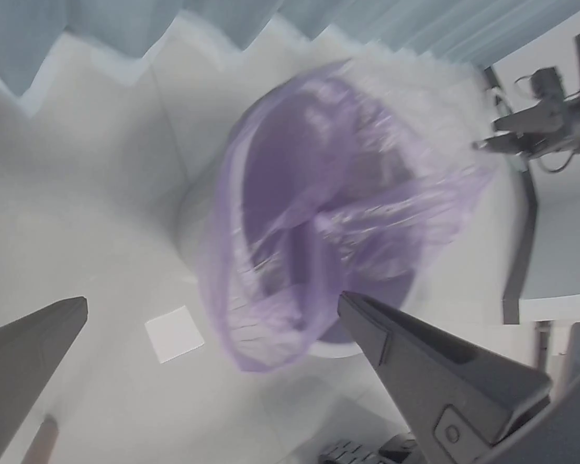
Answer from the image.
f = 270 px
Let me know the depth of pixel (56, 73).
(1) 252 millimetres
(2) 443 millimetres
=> 1
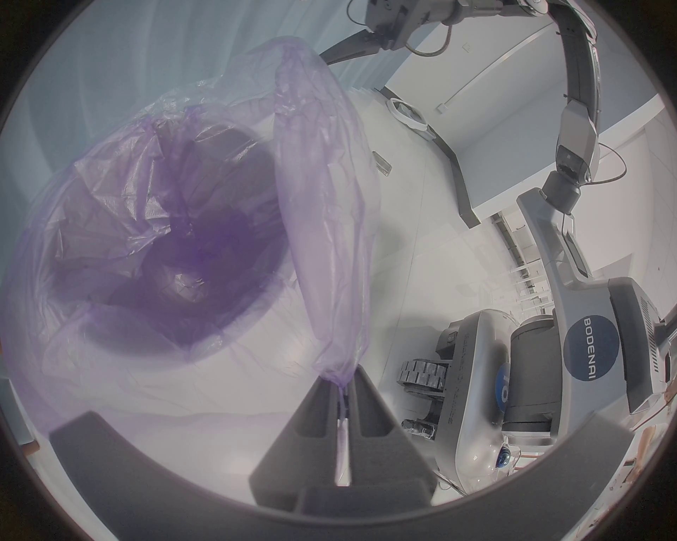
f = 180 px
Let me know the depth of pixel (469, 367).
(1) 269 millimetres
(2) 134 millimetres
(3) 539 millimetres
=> 1
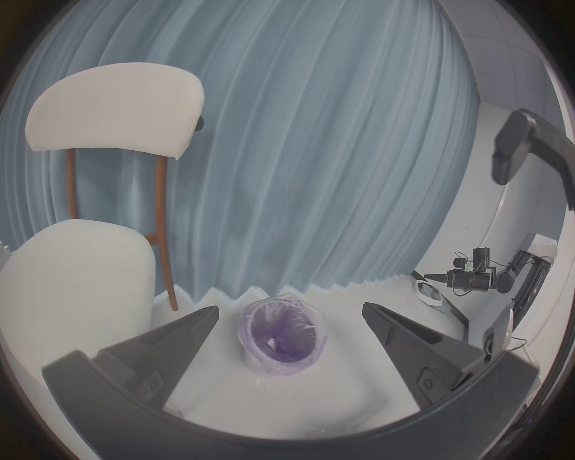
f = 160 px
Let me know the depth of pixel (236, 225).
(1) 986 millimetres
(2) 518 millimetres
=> 2
